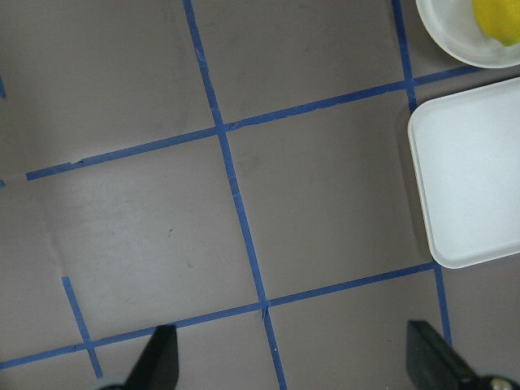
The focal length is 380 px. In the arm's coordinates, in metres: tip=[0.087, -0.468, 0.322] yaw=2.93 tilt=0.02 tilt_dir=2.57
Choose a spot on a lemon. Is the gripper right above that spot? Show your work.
Lemon: at (497, 16)
Where the gripper would land: (267, 209)
Error right in the image ≈ 0.257 m
Error up in the image ≈ 0.218 m
Image right, in the arm's axes = (cos(yaw), sin(yaw)) = (cos(2.93), sin(2.93)) = (-0.978, 0.210)
Image up, in the arm's axes = (-sin(yaw), cos(yaw)) = (-0.210, -0.978)
Move = error right × image right + error up × image up = 0.257 × (-0.978, 0.210) + 0.218 × (-0.210, -0.978) = (-0.297, -0.159) m
Goal = tip + move = (0.087, -0.468) + (-0.297, -0.159) = (-0.210, -0.627) m
Length of the move = √((-0.297)² + (-0.159)²) = 0.337 m
Lined up (within 0.02 m)? 0.337 ≥ 0.02, so no
